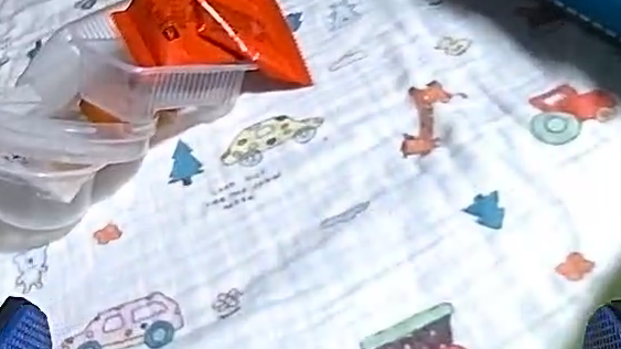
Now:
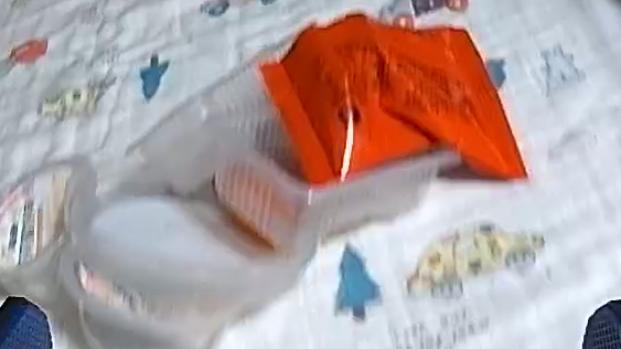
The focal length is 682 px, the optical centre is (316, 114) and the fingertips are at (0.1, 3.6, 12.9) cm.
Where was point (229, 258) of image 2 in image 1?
[90, 138]
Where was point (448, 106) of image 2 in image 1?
[249, 35]
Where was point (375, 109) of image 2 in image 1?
[191, 33]
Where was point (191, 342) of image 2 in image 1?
[60, 195]
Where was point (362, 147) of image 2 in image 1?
[180, 54]
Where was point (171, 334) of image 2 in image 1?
[45, 183]
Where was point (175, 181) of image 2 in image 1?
[53, 103]
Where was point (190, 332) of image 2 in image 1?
[59, 185]
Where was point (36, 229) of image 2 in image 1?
out of view
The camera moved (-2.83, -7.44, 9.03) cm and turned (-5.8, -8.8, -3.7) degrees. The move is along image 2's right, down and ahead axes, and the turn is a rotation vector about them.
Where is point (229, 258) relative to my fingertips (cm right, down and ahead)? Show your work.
In image 1: (90, 138)
Lens distortion: small
Without the rotation = (90, 138) rotated by (5.8, 8.8, 3.7) degrees = (202, 58)
Disparity in y = 58 - 258 = -200 px
Pixels from centre = 58 - 114 = -56 px
Depth = (focal length * move down - pixels from centre * move ahead) / disparity = (682 * (-7.44) - (-56) * 9.03) / (-200) = (-5074.08 - (-505.68)) / (-200) = -4568.4 / (-200) = 22.8 cm
Right of the camera = (x - centre x) * depth / focal length = (229 - 316) * 22.8 / 682 = -2.9 cm
Down from the camera = (y - centre y) * depth / focal length = (258 - 114) * 22.8 / 682 = 4.8 cm
From the fingertips = (right, down, depth) - fingertips = (-2.9, 4.8, 22.8) - (0.1, 3.6, 12.9) = (-3.0, 1.2, 9.9) cm
Between the fingers? no
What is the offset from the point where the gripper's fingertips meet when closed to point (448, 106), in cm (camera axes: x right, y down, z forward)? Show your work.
In image 1: (249, 35)
Lens distortion: small
Without the rotation = (249, 35) rotated by (5.8, 8.8, 3.7) degrees = (361, -37)
Disparity in y = -37 - 106 = -143 px
Pixels from centre = -37 - 114 = -151 px
Depth = (focal length * move down - pixels from centre * move ahead) / disparity = (682 * (-7.44) - (-151) * 9.03) / (-143) = (-5074.08 - (-1363.53)) / (-143) = -3710.55 / (-143) = 25.9 cm
Right of the camera = (x - centre x) * depth / focal length = (448 - 316) * 25.9 / 682 = 5.0 cm
Down from the camera = (y - centre y) * depth / focal length = (106 - 114) * 25.9 / 682 = -0.3 cm
From the fingertips = (right, down, depth) - fingertips = (5.0, -0.3, 25.9) - (0.1, 3.6, 12.9) = (4.9, -3.9, 13.0) cm
Between the fingers? no
